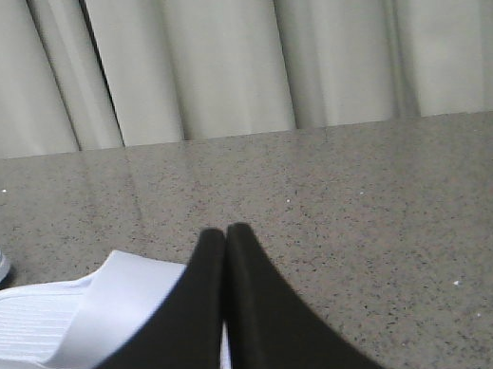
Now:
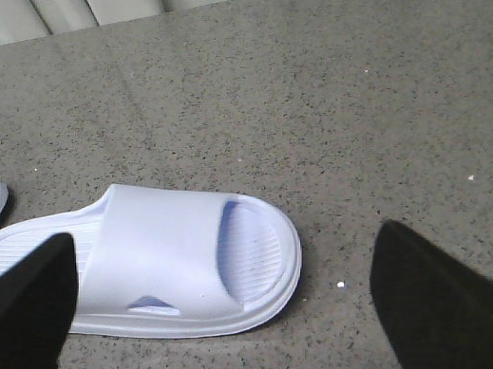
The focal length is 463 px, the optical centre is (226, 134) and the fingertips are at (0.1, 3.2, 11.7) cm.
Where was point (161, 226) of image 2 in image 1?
[152, 285]
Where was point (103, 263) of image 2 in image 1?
[88, 317]
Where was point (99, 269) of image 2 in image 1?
[83, 323]
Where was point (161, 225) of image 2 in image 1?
[153, 285]
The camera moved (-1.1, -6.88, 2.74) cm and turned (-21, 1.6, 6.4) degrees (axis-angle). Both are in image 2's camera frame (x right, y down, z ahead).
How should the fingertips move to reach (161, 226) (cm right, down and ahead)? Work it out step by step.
Same point in image 1: (152, 285)
Lens distortion: small
Without the rotation = (152, 285) rotated by (21, -1.6, -6.4) degrees = (150, 118)
Shift in y = 118 - 226 = -108 px
Pixels from centre = 118 - 134 = -16 px
Depth = (focal length * move down - pixels from centre * move ahead) / shift = (463 * (-6.88) - (-16) * 2.74) / (-108) = (-3185.44 - (-43.84)) / (-108) = -3141.6 / (-108) = 29.1 cm
Right of the camera = (x - centre x) * depth / focal length = (161 - 226) * 29.1 / 463 = -4.1 cm
Down from the camera = (y - centre y) * depth / focal length = (226 - 134) * 29.1 / 463 = 5.8 cm
From the fingertips = (right, down, depth) - fingertips = (-4.1, 5.8, 29.1) - (0.1, 3.2, 11.7) = (-4.2, 2.6, 17.4) cm
Is that point where the fingertips would close? no
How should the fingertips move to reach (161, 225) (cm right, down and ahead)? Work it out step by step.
Same point in image 1: (153, 285)
Lens distortion: small
Without the rotation = (153, 285) rotated by (21, -1.6, -6.4) degrees = (151, 118)
Shift in y = 118 - 225 = -107 px
Pixels from centre = 118 - 134 = -16 px
Depth = (focal length * move down - pixels from centre * move ahead) / shift = (463 * (-6.88) - (-16) * 2.74) / (-107) = (-3185.44 - (-43.84)) / (-107) = -3141.6 / (-107) = 29.4 cm
Right of the camera = (x - centre x) * depth / focal length = (161 - 226) * 29.4 / 463 = -4.1 cm
Down from the camera = (y - centre y) * depth / focal length = (225 - 134) * 29.4 / 463 = 5.8 cm
From the fingertips = (right, down, depth) - fingertips = (-4.1, 5.8, 29.4) - (0.1, 3.2, 11.7) = (-4.2, 2.6, 17.7) cm
Is that point where the fingertips would close? no
